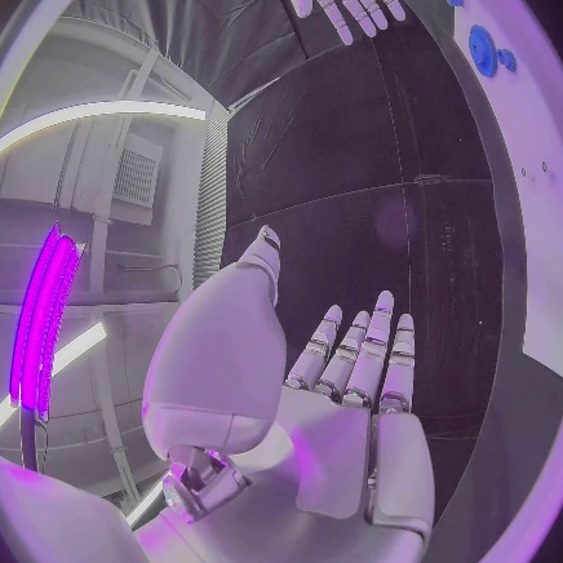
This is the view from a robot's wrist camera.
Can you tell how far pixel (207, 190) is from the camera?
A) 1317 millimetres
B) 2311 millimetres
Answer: A)
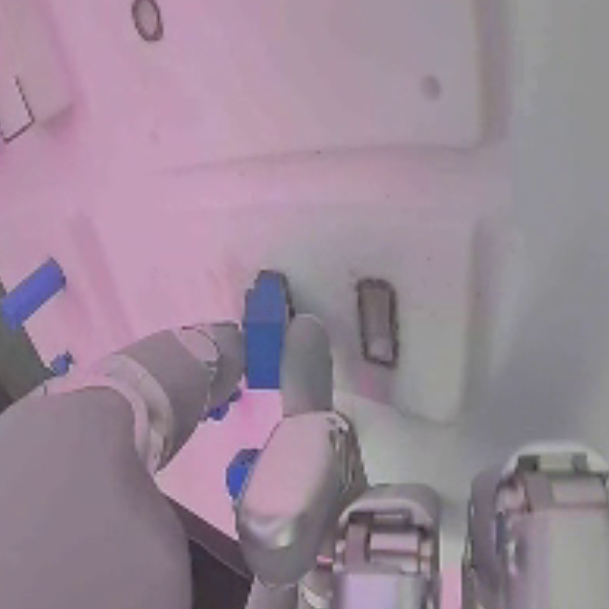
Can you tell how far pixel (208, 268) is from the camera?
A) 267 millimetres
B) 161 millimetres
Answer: B)
